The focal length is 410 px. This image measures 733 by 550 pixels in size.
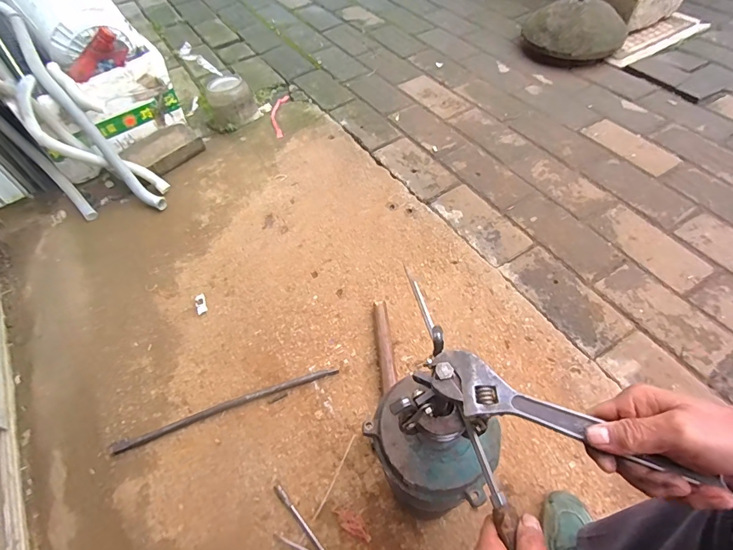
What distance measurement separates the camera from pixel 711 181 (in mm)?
1220

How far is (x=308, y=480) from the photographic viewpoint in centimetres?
80.3

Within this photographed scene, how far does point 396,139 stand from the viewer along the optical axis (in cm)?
142.0

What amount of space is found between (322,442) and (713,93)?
5.872ft

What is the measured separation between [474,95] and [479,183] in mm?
503

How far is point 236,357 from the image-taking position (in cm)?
97.1

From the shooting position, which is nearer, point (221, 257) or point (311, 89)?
point (221, 257)

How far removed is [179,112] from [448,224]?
3.484 feet

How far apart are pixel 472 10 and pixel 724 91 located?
114.7 cm

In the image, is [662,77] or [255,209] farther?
[662,77]

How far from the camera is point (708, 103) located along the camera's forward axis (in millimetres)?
1476

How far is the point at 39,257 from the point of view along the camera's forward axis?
1.208 metres

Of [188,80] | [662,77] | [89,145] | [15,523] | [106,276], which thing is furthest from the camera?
[188,80]

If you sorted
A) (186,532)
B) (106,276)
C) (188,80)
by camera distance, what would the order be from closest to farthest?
(186,532) → (106,276) → (188,80)

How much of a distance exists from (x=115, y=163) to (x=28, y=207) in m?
0.362

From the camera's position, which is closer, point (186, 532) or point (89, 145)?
point (186, 532)

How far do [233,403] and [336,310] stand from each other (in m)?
0.313

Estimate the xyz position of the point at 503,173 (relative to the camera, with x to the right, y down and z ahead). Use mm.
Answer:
(427, -314, 1284)

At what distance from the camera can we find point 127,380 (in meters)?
0.948

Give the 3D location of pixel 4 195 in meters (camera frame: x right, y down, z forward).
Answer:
(-1.134, -0.249, 1.295)

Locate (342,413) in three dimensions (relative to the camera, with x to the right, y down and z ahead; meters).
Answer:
(-0.050, 0.292, 0.872)

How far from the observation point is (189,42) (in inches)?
79.10

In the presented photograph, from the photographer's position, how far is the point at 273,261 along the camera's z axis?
113.3 cm
